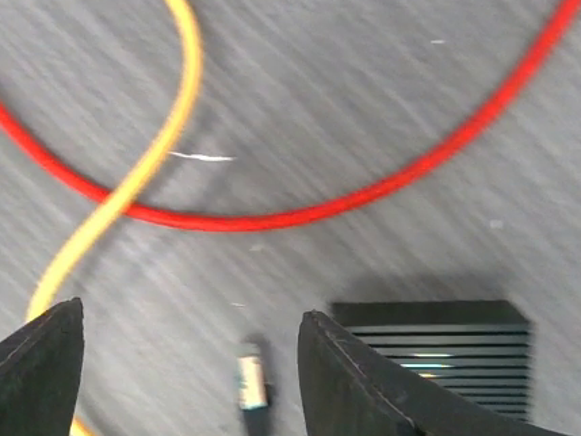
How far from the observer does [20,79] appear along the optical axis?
0.232 meters

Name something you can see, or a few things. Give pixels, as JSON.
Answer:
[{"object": "teal-collared black cable plug", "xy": [251, 383]}]

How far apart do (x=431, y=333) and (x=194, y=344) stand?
3.69 inches

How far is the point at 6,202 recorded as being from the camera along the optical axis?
0.237 metres

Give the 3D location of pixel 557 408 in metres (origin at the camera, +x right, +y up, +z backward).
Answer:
(0.099, -0.072, -0.235)

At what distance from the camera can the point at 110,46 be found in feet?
0.751

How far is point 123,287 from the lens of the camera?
0.239 m

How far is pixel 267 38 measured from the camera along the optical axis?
226 mm

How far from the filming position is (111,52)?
0.229m

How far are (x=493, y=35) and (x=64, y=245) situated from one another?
183 mm

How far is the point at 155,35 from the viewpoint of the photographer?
0.228 metres

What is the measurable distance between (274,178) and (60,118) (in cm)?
9.2

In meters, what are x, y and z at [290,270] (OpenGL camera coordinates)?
(-0.001, -0.021, -0.235)

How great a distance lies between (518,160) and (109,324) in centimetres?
17.1

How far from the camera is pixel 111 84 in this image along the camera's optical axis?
23.1cm
